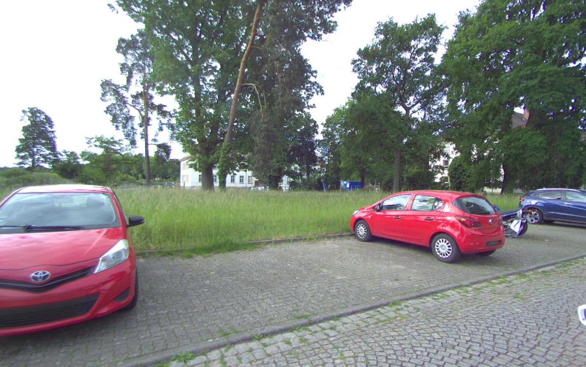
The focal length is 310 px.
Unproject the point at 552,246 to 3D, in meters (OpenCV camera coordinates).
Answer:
(6.99, 1.62, 8.39)

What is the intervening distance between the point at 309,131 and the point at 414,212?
50.1m

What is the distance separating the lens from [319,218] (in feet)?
32.1

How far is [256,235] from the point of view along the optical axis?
823 cm

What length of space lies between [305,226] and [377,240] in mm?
2125

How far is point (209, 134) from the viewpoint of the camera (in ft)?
91.3

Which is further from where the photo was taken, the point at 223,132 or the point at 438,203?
the point at 223,132

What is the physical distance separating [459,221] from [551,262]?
85.7 inches

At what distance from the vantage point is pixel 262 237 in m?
8.27

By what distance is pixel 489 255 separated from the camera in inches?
281

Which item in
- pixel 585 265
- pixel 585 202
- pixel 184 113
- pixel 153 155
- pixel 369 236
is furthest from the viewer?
pixel 153 155

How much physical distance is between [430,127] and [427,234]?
2534 centimetres

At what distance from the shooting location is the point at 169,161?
4226 cm

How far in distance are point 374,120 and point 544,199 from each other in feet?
60.8

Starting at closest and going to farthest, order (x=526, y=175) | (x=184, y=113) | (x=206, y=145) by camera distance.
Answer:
(x=184, y=113)
(x=206, y=145)
(x=526, y=175)

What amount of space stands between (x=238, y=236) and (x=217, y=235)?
528mm

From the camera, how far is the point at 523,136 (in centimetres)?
2895

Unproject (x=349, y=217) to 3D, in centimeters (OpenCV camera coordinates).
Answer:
(169, 98, 928)

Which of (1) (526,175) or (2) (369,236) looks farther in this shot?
(1) (526,175)

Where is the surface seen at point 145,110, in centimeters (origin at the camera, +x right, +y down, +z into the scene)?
(-1969, -934, 4158)

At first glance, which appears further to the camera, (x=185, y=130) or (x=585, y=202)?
(x=185, y=130)

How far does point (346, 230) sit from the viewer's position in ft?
31.4

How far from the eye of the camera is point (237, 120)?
2727cm
